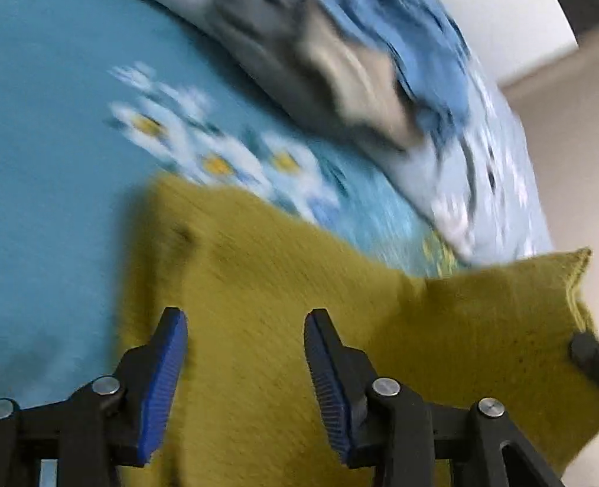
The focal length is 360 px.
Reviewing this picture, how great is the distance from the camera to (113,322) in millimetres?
205

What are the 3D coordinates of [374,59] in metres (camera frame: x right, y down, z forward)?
(0.079, -0.176, 0.319)

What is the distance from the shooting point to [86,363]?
18.7 cm

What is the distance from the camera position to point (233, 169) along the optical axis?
30.0 centimetres

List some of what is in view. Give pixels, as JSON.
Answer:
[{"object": "olive-yellow knit sweater", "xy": [264, 296]}]

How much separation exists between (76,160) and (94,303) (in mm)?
100

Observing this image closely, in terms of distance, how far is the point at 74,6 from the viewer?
22.6 cm

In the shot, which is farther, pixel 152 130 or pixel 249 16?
pixel 249 16

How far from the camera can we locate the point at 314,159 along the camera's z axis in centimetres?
37.4

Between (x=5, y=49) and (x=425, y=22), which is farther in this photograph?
(x=425, y=22)

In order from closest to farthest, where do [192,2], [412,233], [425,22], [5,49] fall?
[5,49] → [192,2] → [425,22] → [412,233]

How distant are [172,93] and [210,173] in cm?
8.0

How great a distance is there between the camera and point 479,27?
53.36 inches

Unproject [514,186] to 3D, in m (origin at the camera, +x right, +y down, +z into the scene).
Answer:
(0.613, -0.145, 0.892)

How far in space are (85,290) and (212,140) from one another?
163 millimetres

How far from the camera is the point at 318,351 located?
0.102 meters

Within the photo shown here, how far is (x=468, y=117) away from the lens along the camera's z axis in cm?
37.7

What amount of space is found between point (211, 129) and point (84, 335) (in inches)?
7.76
